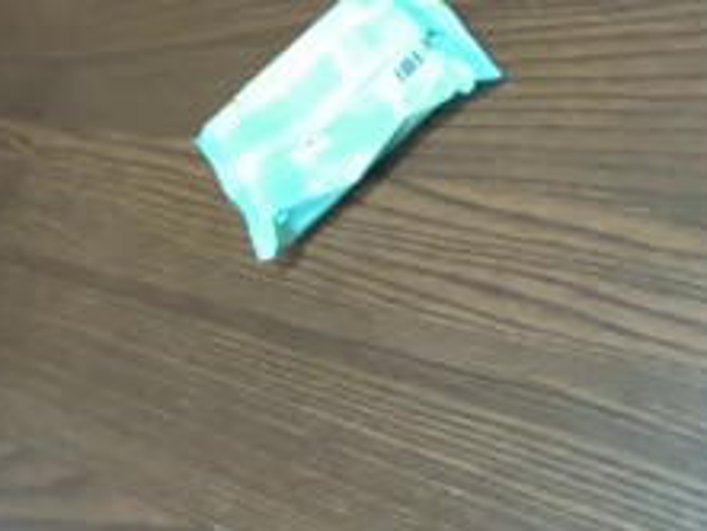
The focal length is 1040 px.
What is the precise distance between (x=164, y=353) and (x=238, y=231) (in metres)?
0.065

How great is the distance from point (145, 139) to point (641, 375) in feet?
0.985

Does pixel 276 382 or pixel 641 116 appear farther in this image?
pixel 276 382

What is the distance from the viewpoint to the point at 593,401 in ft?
1.198

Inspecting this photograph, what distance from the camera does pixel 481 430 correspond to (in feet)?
1.271

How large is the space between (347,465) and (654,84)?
192 mm

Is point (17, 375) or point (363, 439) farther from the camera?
point (17, 375)

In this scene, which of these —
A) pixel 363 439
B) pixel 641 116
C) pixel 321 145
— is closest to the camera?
pixel 641 116

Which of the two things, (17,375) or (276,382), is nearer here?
(276,382)

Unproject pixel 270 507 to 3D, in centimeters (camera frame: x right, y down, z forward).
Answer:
(-3.2, 9.7, 43.2)

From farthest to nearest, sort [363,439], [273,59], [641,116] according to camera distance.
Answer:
[273,59], [363,439], [641,116]

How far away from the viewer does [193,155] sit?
1.722 feet

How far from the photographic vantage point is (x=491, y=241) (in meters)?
0.410

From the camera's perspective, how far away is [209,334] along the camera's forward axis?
481mm

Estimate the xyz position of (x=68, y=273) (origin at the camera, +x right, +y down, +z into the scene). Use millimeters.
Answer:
(-142, 3, 548)

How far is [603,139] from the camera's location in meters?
0.395

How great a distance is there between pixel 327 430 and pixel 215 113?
18.2cm

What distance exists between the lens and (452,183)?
430 millimetres

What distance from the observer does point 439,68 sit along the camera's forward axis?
42.9cm

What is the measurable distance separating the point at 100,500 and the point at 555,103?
0.267 m

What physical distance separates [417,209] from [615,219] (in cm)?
9.0

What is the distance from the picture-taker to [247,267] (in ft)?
1.578

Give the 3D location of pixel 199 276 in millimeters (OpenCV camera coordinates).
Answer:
(-69, 5, 496)
